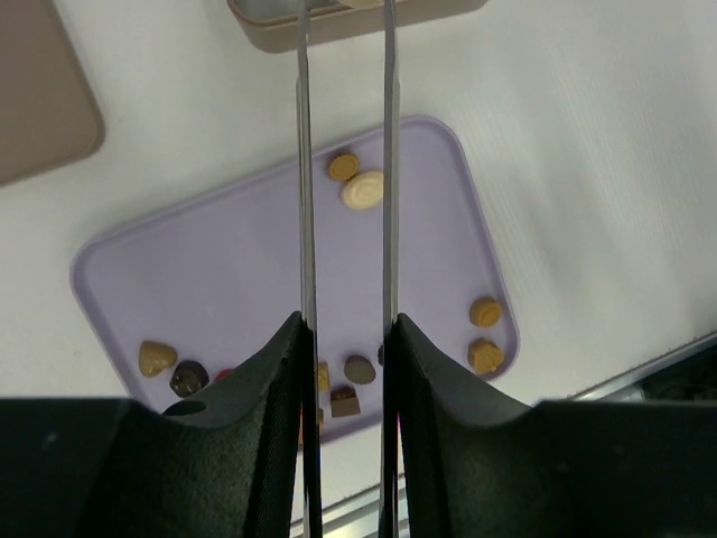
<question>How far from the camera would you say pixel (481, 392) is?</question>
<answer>I'd estimate 8.3cm.</answer>
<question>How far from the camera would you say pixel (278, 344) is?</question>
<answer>I'd estimate 11.3cm.</answer>
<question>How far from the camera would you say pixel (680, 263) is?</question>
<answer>I'd estimate 36.5cm.</answer>
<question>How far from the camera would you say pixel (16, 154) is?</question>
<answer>I'd estimate 30.9cm.</answer>
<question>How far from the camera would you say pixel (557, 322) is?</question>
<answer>I'd estimate 36.7cm.</answer>
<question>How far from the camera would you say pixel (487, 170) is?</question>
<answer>I'd estimate 33.8cm.</answer>
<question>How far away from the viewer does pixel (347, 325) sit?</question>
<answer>Around 35.2cm.</answer>
